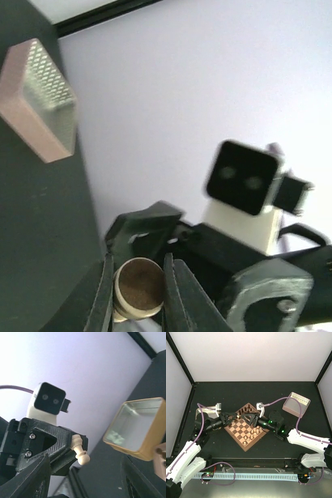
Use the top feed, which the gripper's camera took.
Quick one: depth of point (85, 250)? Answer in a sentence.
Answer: Judging by eye, point (85, 250) is 0.673 m from the camera.
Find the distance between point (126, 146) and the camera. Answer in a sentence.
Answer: The range from the camera to point (126, 146) is 0.830 m.
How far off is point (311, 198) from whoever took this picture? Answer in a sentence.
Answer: Point (311, 198) appears at a camera distance of 0.763 m.
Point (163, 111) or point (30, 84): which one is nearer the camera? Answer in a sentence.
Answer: Point (163, 111) and point (30, 84) differ in depth, and the closer of them is point (30, 84).
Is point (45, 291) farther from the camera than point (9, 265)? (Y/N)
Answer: Y.
